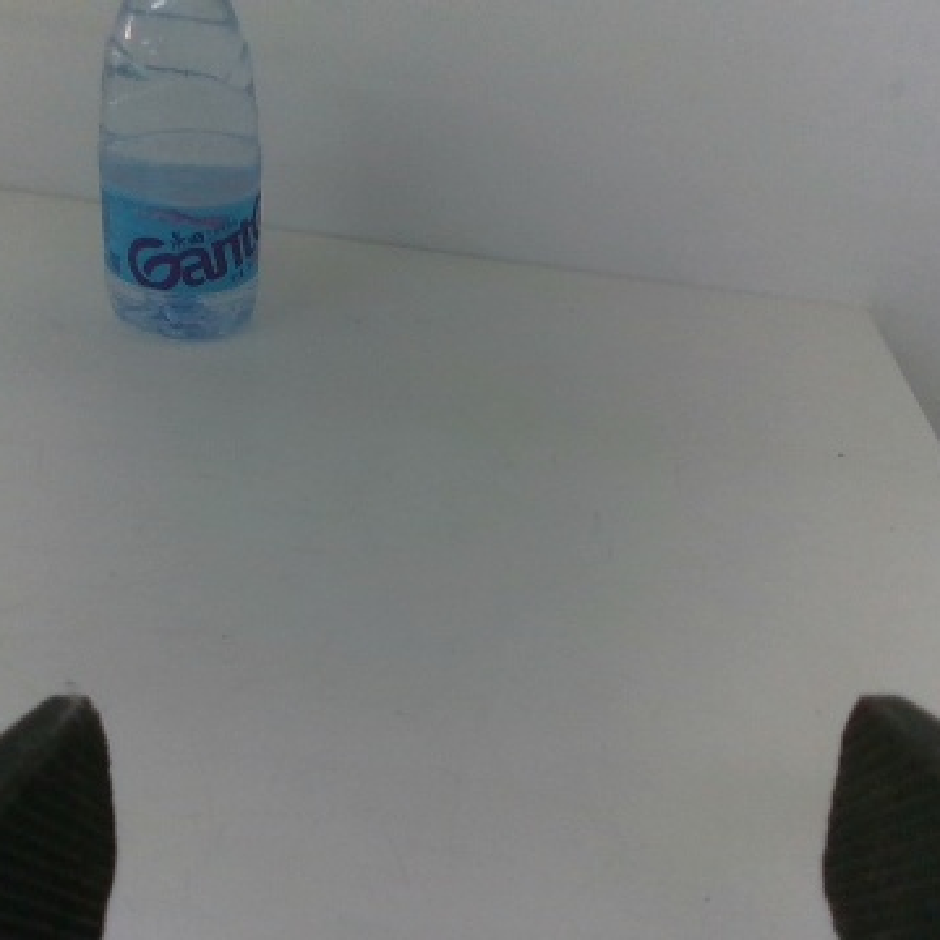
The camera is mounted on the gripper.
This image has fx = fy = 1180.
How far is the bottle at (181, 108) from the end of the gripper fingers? 39.6 centimetres.
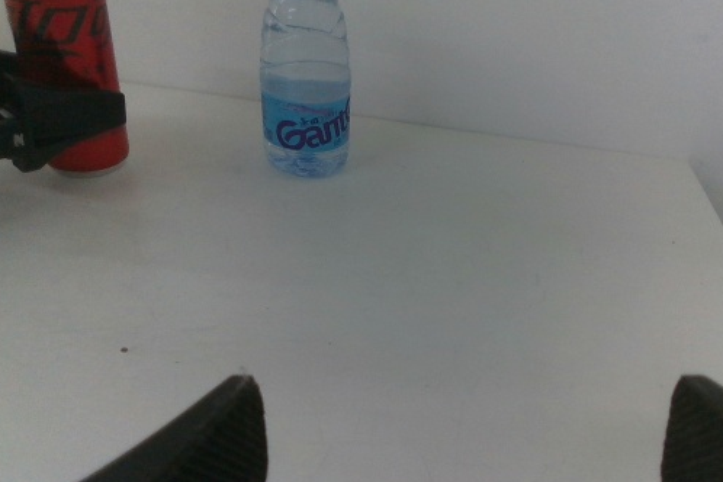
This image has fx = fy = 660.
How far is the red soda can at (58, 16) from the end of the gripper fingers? 40.8 centimetres.
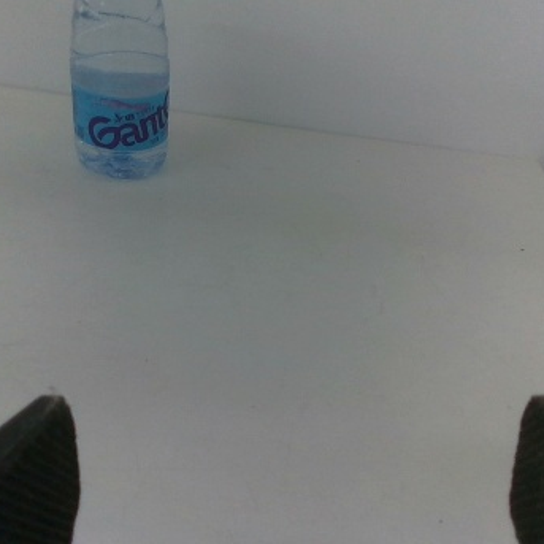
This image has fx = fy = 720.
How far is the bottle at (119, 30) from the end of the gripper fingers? 39.6 centimetres.
